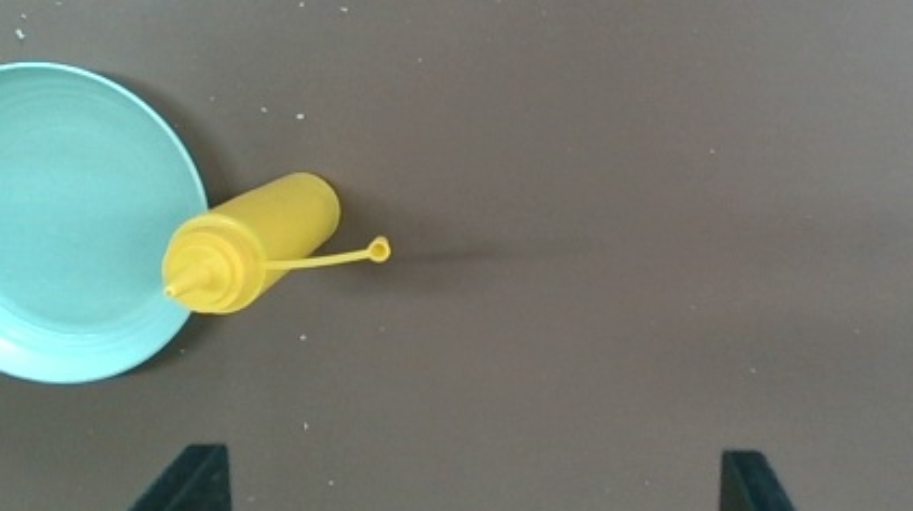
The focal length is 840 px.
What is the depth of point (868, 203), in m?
0.52
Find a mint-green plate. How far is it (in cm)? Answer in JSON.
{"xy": [42, 188], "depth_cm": 51.8}
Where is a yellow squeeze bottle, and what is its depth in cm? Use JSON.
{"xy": [234, 249], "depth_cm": 38.0}
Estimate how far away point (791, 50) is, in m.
0.50
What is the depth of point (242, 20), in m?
0.50
